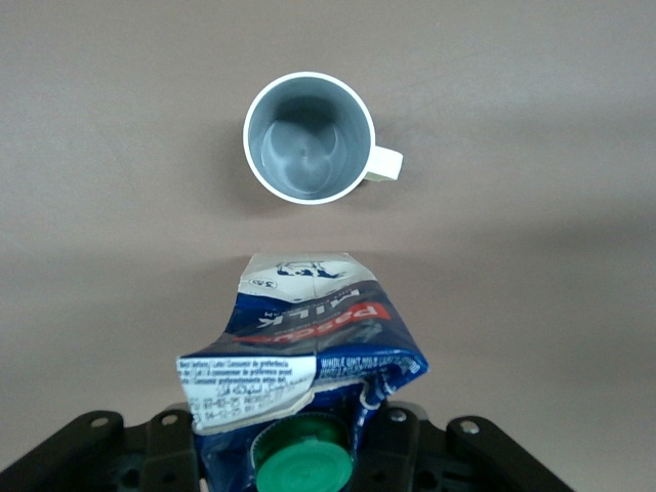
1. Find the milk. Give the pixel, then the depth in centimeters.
[306, 342], 11.6 cm
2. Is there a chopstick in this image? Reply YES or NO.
NO
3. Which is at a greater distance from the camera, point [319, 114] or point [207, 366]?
point [319, 114]
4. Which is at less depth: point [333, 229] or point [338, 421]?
point [338, 421]
